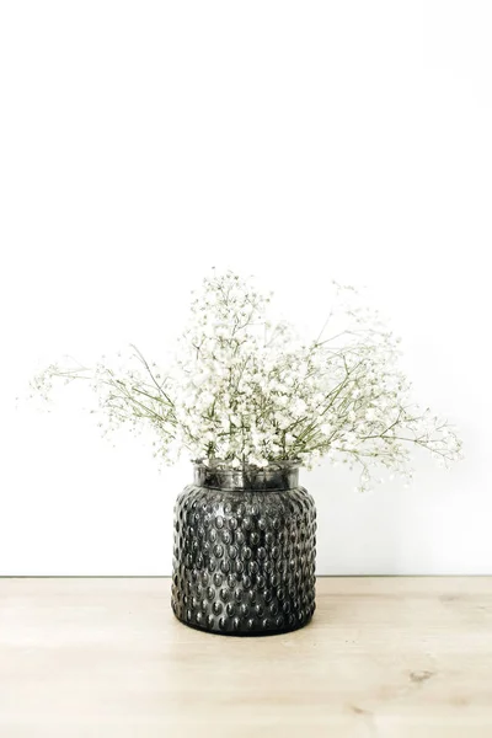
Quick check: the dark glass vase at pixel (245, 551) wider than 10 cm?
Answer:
Yes.
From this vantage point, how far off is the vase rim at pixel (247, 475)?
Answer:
The range from the camera to the vase rim at pixel (247, 475) is 126 cm.
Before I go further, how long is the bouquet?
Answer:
In the real world, the longest dimension of the bouquet is about 44 cm.
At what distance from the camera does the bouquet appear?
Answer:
The bouquet has a depth from the camera of 124 cm.
